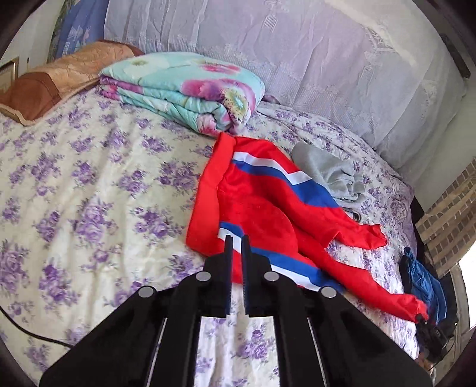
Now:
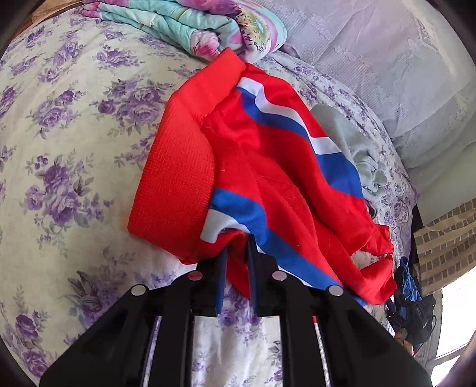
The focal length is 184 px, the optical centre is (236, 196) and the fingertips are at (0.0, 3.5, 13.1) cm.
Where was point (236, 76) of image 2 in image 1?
[231, 152]
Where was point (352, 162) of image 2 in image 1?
[322, 184]
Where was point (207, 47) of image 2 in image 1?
[209, 128]
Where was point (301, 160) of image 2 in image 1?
[278, 193]
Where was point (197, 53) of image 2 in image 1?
[203, 132]
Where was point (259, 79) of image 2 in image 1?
[245, 149]
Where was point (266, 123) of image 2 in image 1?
[255, 173]
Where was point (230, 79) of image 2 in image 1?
[228, 156]
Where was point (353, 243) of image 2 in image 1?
[324, 239]
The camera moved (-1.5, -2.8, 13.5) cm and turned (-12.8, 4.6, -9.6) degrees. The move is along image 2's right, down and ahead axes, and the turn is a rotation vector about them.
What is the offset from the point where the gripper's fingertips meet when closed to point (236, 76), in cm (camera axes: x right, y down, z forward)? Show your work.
In image 1: (231, 152)
Lens distortion: too large to triangulate
Depth ≈ 16.6 cm
Right of the camera ≈ 0.1 cm
Down from the camera ≈ -12.8 cm
Offset = (right, down, depth) − fingertips = (0.1, -12.8, 16.6) − (0.0, 3.5, 13.1) = (0.1, -16.3, 3.5) cm
Would closing now pinch that exact spot? no
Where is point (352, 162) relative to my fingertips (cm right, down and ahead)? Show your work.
In image 1: (322, 184)
Lens distortion: too large to triangulate
Depth ≈ 26.2 cm
Right of the camera ≈ 19.6 cm
Down from the camera ≈ -5.7 cm
Offset = (right, down, depth) − fingertips = (19.6, -5.7, 26.2) − (0.0, 3.5, 13.1) = (19.6, -9.2, 13.1) cm
Would closing now pinch that exact spot? no
